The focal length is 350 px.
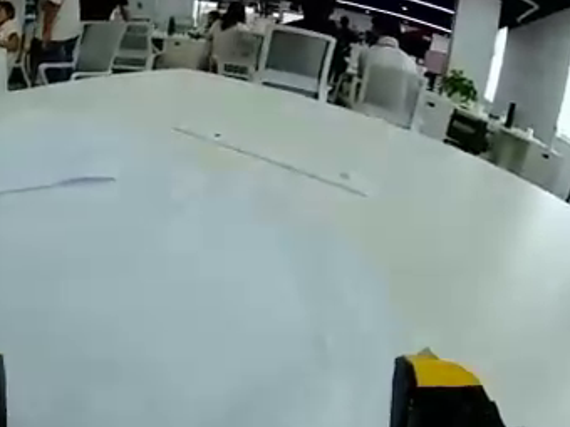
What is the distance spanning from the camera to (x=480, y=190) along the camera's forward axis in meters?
0.590

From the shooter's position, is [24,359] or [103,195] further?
[103,195]

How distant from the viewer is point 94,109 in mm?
524

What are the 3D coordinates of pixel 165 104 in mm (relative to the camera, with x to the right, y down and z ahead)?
(-223, -210, 622)

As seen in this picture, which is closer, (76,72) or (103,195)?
(103,195)

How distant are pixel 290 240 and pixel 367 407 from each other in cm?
16.3

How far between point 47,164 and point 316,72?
206.7 centimetres

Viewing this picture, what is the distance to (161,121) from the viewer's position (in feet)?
1.721

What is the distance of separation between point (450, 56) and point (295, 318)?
19.148 feet

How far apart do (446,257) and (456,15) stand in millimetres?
5762

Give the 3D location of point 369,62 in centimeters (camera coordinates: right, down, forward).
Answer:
(62.5, -100.6, 222.7)

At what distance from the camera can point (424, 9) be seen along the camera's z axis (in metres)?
5.021

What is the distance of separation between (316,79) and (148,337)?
219.6 centimetres

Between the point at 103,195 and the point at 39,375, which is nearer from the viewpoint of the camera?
the point at 39,375

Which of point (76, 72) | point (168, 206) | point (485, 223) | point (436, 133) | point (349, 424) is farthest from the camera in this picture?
point (436, 133)

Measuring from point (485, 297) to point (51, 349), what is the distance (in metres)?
0.351

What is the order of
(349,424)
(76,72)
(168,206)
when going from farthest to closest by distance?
1. (76,72)
2. (168,206)
3. (349,424)

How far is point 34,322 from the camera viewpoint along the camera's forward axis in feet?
0.518

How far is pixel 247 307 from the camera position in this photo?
22.3 cm

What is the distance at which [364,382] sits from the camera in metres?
0.189

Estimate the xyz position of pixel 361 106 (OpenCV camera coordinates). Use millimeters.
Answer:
(558, -731, 2360)

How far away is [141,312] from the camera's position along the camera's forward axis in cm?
19.3

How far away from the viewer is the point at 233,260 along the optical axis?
0.857 feet
